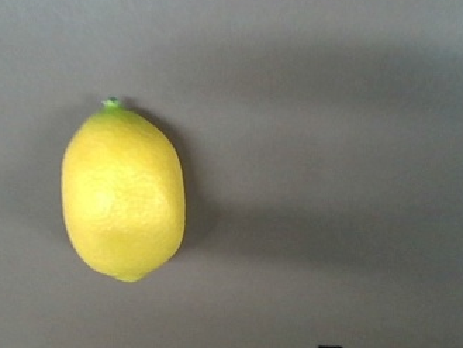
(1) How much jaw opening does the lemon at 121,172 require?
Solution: 6.0 cm
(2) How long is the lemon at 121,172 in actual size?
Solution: 8.8 cm
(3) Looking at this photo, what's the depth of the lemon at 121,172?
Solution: 26.0 cm
